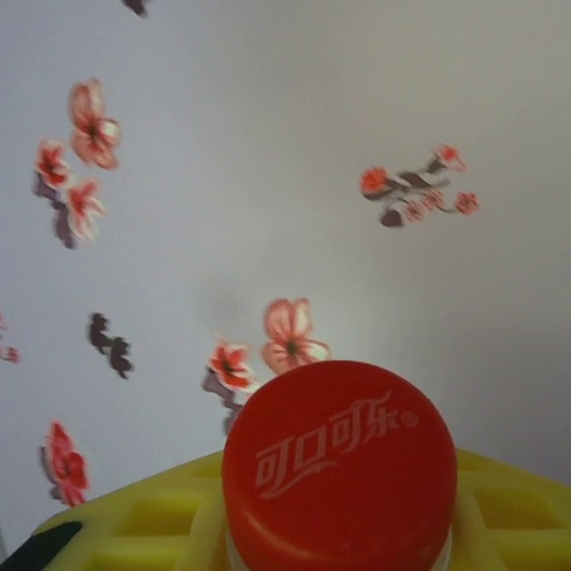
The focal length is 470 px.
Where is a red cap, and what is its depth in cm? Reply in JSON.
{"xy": [339, 474], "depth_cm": 6.1}
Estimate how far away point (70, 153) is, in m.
0.401
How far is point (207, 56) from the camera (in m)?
0.318
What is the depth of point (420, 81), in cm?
26.0
